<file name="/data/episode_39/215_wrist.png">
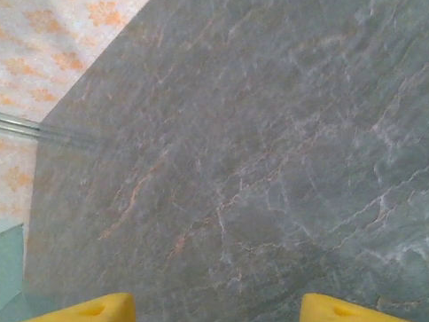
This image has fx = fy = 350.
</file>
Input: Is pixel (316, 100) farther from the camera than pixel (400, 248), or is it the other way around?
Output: pixel (316, 100)
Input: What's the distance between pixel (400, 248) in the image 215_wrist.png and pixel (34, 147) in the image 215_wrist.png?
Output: about 33.0 inches
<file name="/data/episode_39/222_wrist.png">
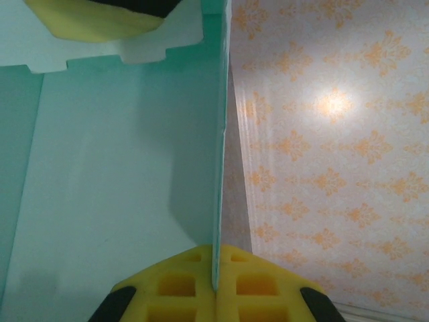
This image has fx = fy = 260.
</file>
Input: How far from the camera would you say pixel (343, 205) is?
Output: about 19.4 inches
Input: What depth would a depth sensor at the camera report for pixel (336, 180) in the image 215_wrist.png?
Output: about 8.8 inches
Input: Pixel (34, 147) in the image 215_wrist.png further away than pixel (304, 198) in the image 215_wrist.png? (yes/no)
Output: yes
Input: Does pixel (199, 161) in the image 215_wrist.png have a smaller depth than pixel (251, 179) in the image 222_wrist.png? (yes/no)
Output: yes
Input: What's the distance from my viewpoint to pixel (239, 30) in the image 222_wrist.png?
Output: about 15.8 inches
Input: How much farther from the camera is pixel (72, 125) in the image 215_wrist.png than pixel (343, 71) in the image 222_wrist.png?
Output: 10.1 inches
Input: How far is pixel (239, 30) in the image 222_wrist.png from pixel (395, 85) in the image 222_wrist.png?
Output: about 9.6 inches
